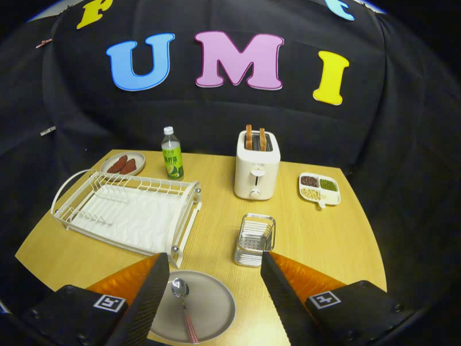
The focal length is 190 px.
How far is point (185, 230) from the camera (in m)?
0.47
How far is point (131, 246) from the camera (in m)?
0.37
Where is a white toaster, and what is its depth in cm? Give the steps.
Pixel: (257, 167)
Opposite edges: (235, 161), (279, 165)
Size in the image = √((279 - 235)² + (165 - 161)²) = 44 px
Physical size ≈ 11.8 cm
Depth = focal length × physical size / size in the image = 190 × 11.8 / 44 = 51.0 cm
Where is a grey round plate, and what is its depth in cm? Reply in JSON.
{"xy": [205, 306], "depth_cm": 29.6}
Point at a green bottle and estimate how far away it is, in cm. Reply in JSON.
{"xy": [171, 154], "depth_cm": 57.4}
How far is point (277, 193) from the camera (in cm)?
58.9
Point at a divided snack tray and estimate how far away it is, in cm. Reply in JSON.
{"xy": [319, 188], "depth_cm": 57.6}
